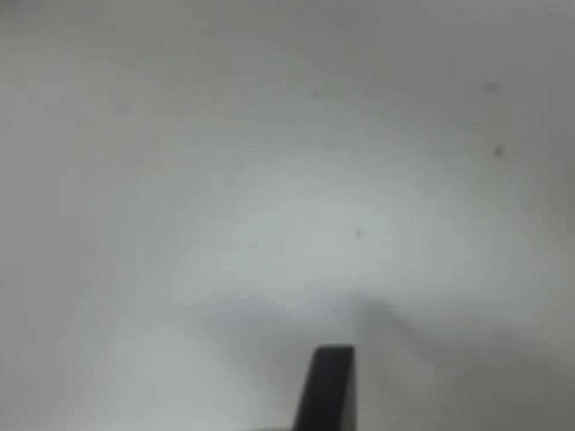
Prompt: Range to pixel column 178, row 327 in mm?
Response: Approximately 184 mm

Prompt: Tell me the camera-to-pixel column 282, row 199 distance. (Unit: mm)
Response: Approximately 177 mm

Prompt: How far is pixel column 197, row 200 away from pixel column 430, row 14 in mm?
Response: Approximately 57 mm

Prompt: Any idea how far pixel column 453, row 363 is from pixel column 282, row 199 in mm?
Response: Approximately 54 mm

